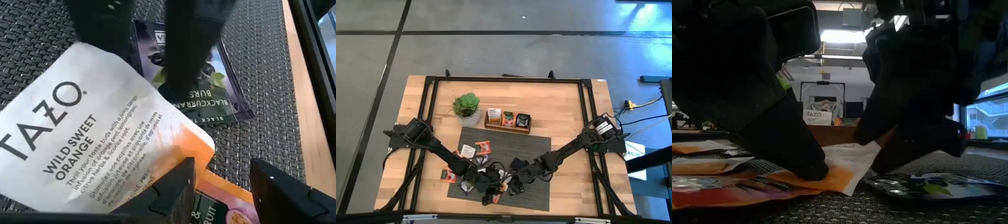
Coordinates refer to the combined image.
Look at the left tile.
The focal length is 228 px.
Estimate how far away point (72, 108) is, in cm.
8.8
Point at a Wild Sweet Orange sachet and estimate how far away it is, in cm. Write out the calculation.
Position in the image: (80, 143)
Opposite edges: (31, 207), (155, 89)
Size in the image = sqrt((155 - 31)^2 + (207 - 89)^2) = 171 px
Actual size: about 6.3 cm
Distance from the camera = focal length * actual size / size in the image = 228 * 6.3 / 171 = 8.4 cm
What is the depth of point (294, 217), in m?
0.064
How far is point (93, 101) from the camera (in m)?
0.091
